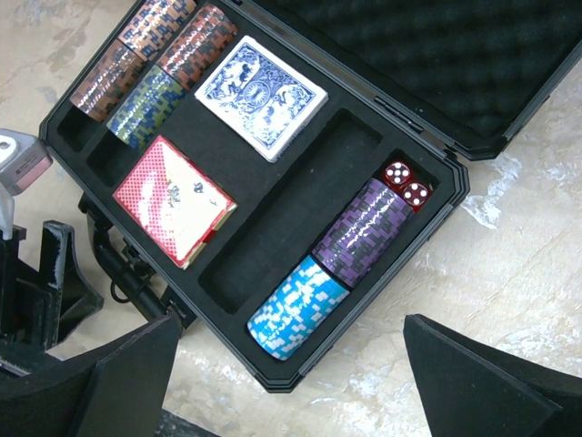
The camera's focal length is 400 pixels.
The distance from the camera to the point at <492, 166> comes out to 12.2 inches.
Between the point at <160, 28> and the point at <38, 101>, the one more in the foreground is the point at <160, 28>.
Looking through the camera, the point at <312, 197> is about 12.3 inches away.
The point at <337, 289> appears at a camera distance of 10.4 inches.
